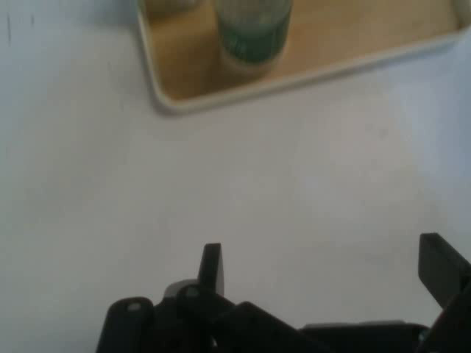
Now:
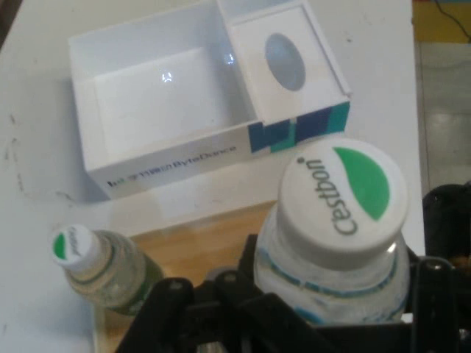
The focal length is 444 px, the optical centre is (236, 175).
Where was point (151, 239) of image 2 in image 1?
out of view
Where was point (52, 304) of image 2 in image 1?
[80, 0]
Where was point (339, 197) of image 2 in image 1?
out of view
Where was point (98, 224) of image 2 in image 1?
out of view
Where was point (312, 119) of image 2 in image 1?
out of view
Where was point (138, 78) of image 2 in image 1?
out of view
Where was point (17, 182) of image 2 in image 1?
out of view
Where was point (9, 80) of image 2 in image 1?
out of view
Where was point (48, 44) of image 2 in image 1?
out of view
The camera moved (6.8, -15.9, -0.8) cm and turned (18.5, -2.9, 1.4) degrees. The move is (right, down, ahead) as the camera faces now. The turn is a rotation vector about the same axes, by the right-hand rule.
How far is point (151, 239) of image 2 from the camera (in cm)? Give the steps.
In image 1: out of view, so can't triangulate
Depth by eye ≈ 50.8 cm
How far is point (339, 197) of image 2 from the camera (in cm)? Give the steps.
In image 1: out of view, so can't triangulate
Depth by eye ≈ 12.1 cm
